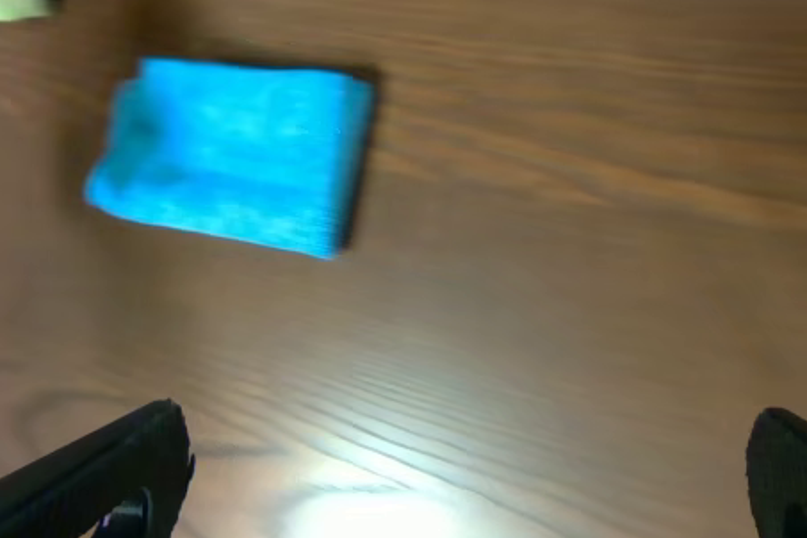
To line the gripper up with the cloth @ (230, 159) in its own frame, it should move 0.141 metres left and 0.030 metres down.
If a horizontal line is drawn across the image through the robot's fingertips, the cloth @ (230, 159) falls above it.
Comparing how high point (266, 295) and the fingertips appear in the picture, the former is higher.
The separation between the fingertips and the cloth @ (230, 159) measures 0.299 metres.
